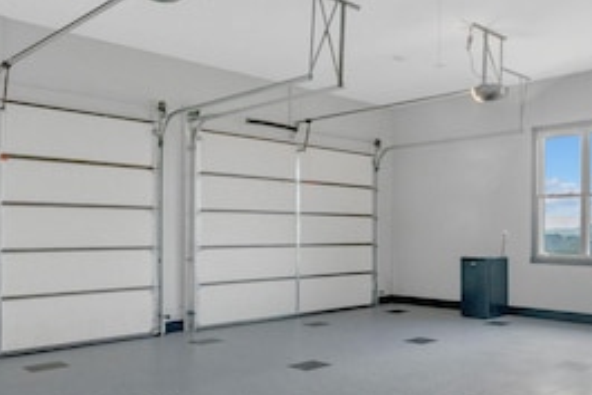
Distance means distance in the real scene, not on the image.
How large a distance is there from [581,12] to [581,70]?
1940 millimetres

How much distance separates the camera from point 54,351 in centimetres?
576

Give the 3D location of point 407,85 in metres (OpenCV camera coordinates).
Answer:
(1.48, -1.42, 7.09)

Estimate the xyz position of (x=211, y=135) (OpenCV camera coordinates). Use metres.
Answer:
(-0.85, -0.69, 6.83)

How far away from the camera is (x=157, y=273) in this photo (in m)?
6.40

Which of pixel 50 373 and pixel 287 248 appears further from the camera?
pixel 287 248

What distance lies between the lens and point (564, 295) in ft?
20.2

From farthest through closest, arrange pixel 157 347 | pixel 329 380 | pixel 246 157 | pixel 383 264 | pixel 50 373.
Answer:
pixel 383 264 → pixel 246 157 → pixel 157 347 → pixel 50 373 → pixel 329 380

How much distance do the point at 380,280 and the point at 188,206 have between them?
3162 mm

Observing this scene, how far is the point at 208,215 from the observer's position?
6.78 meters

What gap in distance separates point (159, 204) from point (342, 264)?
8.82ft

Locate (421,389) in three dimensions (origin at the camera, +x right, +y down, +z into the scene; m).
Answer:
(0.87, 1.31, 3.67)

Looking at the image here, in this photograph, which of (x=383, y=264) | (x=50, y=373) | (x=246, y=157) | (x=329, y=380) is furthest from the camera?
(x=383, y=264)

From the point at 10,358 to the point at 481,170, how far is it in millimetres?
5532

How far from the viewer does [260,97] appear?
737 centimetres

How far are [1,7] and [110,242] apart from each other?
222 centimetres

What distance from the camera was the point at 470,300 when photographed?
677 centimetres

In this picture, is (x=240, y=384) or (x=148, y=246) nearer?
(x=240, y=384)

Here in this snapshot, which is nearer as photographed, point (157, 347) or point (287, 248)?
point (157, 347)

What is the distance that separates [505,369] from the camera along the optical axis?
4.04m

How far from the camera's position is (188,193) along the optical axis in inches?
264

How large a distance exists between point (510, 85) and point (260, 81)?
316cm

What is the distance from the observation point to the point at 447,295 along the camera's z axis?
763cm
